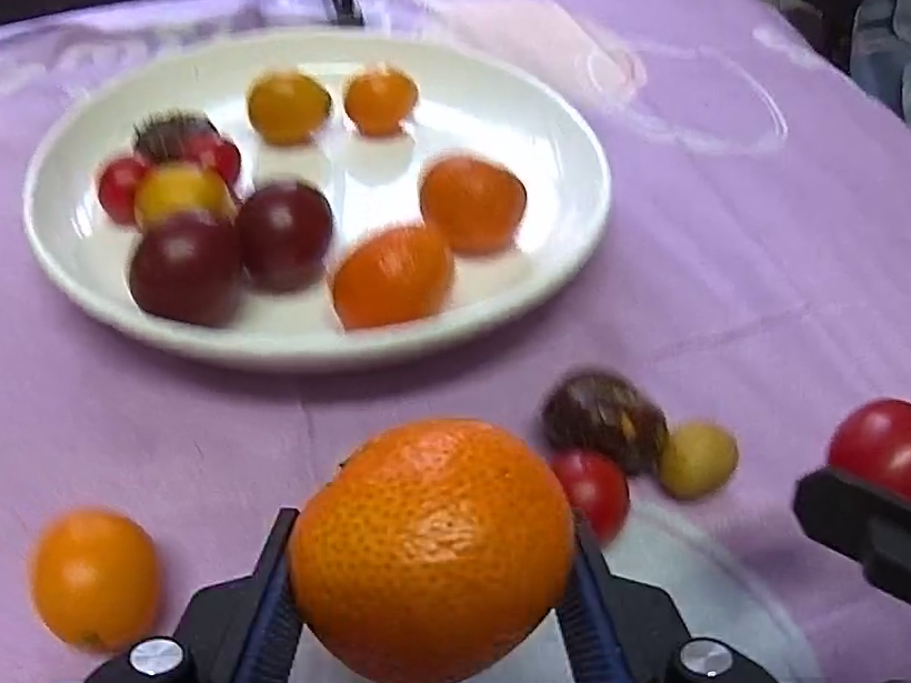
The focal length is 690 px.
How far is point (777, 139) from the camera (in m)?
0.39
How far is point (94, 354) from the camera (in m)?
0.23
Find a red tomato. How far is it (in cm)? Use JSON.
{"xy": [886, 443], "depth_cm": 12.3}
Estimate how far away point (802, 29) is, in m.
1.11
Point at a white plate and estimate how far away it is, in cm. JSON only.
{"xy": [484, 108], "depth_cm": 34.5}
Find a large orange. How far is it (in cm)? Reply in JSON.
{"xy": [429, 559], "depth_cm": 8.8}
